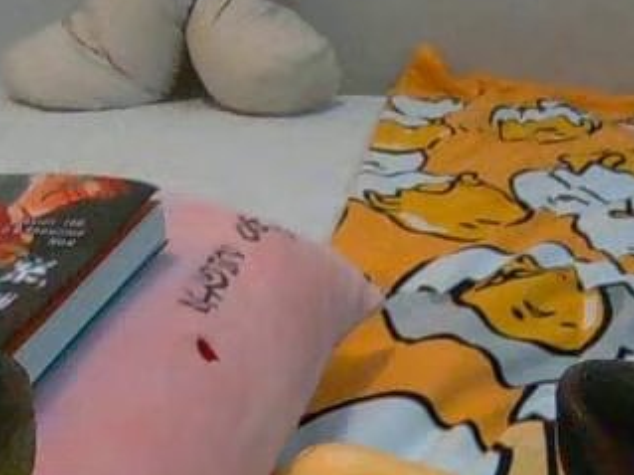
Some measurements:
| closer one (the point at (x=48, y=360), the point at (x=259, y=332)) | the point at (x=48, y=360) |
| the point at (x=231, y=80) distance to camera | 107 cm |
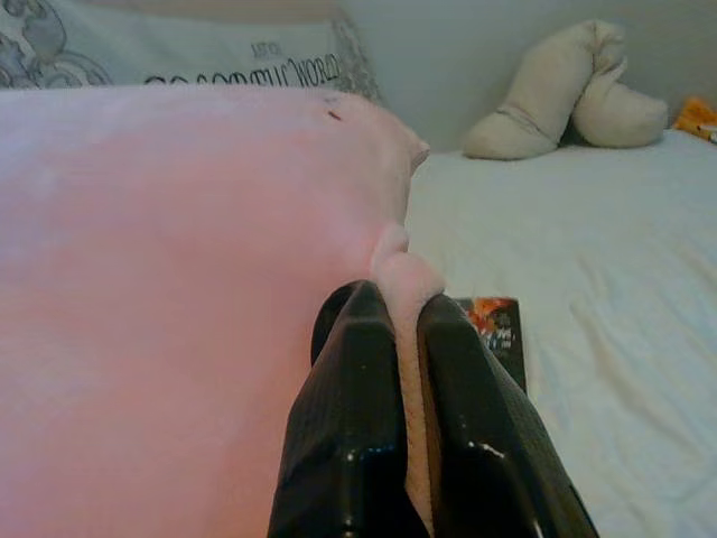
| closer one (the point at (x=304, y=416), the small dark packet near (x=493, y=326)) | the point at (x=304, y=416) |
| the point at (x=633, y=191) distance to camera | 95 cm |
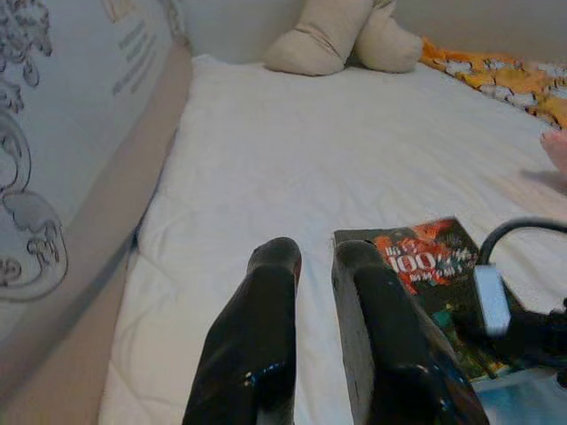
| closer one (the book near (x=424, y=266), the beige plush toy near (x=341, y=34)) | the book |
| the point at (x=11, y=208) distance to camera | 24 cm |
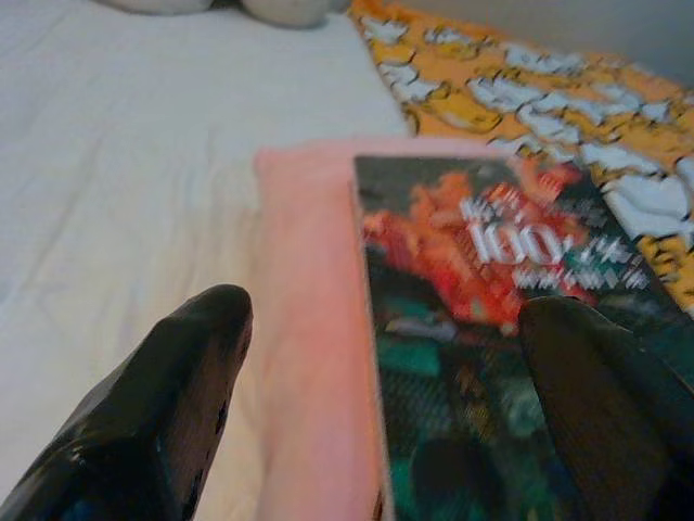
| closer one (the point at (x=350, y=446), the book near (x=477, y=282)) | the point at (x=350, y=446) |
| the point at (x=52, y=194) distance to camera | 41 cm |
